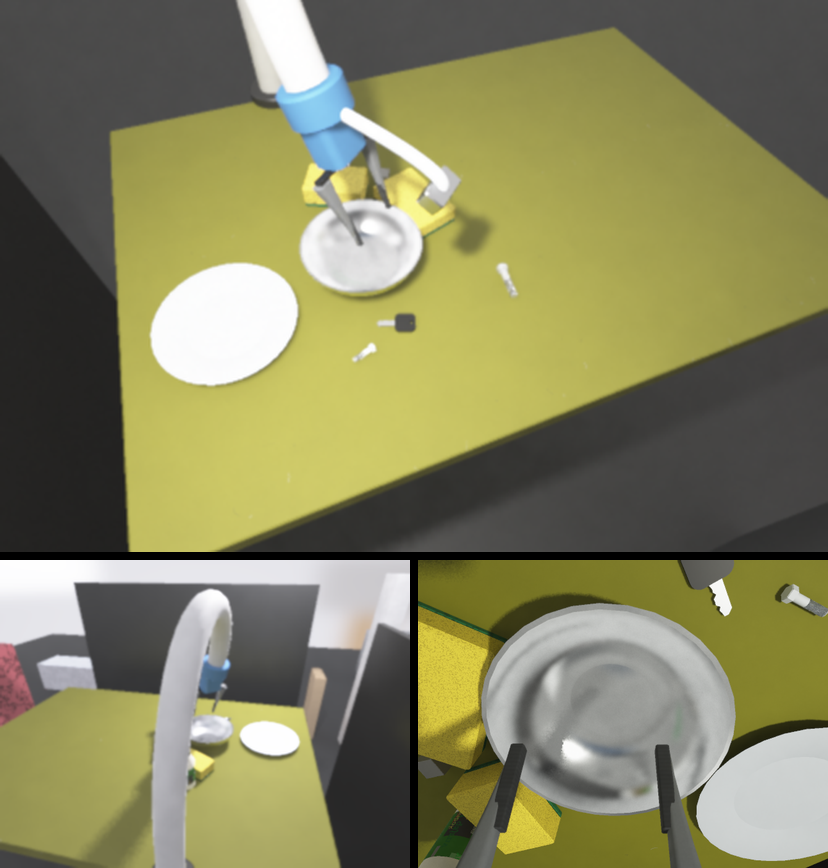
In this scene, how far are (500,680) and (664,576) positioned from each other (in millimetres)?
124

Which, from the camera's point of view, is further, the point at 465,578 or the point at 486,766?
the point at 486,766

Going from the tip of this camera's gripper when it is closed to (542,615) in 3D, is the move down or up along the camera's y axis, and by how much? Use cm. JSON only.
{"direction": "up", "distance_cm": 8.5}

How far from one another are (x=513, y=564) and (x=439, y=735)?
0.137 m

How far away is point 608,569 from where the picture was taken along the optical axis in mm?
173

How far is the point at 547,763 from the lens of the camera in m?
0.228

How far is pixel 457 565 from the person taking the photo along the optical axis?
0.574ft

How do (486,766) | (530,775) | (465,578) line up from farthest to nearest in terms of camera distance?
(486,766)
(530,775)
(465,578)

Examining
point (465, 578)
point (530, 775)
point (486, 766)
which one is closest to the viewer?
point (465, 578)

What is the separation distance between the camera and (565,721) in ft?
0.755

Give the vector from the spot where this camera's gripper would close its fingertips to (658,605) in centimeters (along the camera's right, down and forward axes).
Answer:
(4.0, -8.9, 4.6)

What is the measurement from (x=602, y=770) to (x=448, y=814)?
199 mm

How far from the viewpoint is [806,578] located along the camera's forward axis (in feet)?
0.565

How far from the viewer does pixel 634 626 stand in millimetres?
171

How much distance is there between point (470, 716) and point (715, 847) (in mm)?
297

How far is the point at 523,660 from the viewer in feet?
0.592

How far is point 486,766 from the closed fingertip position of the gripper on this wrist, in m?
0.168

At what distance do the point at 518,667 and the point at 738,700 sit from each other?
167 mm

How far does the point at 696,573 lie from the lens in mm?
170

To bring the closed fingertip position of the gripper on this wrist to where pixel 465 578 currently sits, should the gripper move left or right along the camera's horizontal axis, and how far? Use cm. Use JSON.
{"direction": "left", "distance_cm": 8.7}

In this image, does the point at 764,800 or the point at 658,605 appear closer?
the point at 658,605

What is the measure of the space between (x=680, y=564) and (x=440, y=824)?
1.190 ft

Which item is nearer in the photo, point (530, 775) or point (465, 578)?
point (465, 578)

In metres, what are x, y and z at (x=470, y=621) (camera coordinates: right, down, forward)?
(-0.108, -0.065, 0.193)

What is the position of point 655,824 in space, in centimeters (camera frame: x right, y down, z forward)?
(3.6, 12.3, 30.5)

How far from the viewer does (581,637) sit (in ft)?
0.604

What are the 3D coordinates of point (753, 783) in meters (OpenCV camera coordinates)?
(0.124, 0.065, 0.261)
